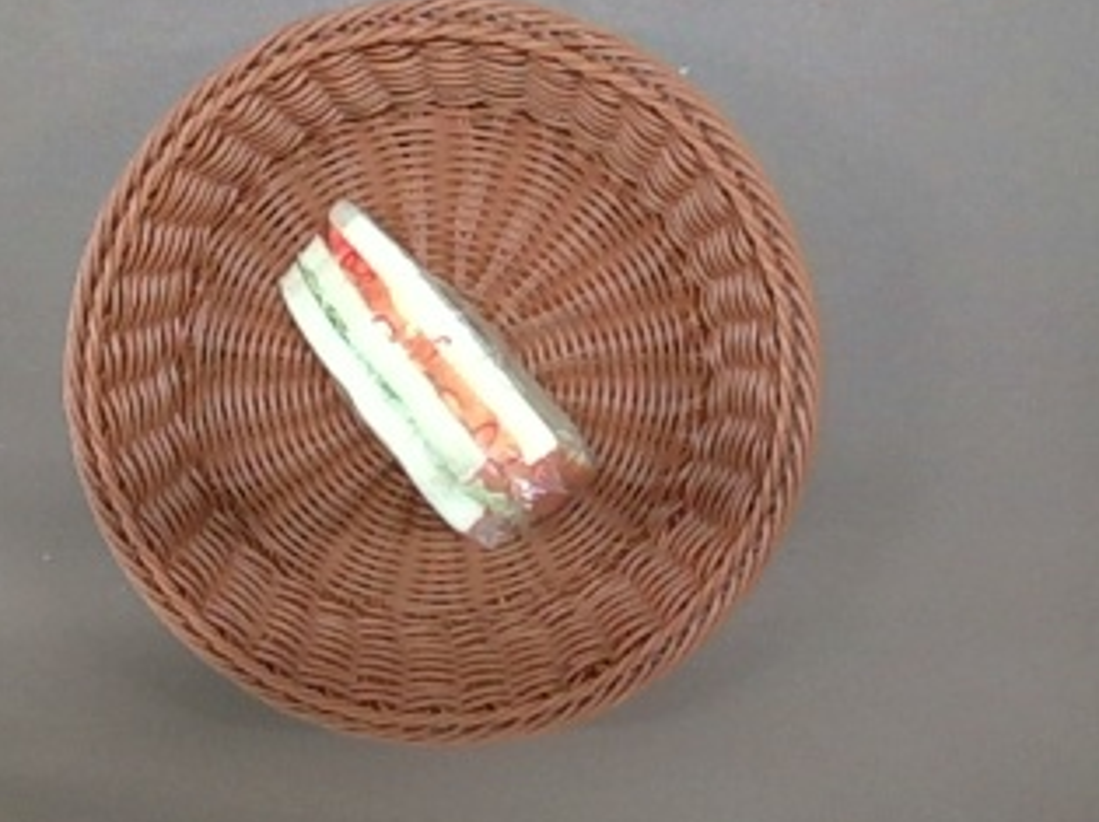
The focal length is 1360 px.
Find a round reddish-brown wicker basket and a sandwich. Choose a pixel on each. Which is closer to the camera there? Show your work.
Round reddish-brown wicker basket: at (148, 543), depth ≈ 54.9 cm
Sandwich: at (428, 369), depth ≈ 48.3 cm
Compare the depths: 48.3 < 54.9
Closer: sandwich
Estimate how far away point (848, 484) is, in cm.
59.0
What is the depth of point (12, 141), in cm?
56.8
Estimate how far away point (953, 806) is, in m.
0.618
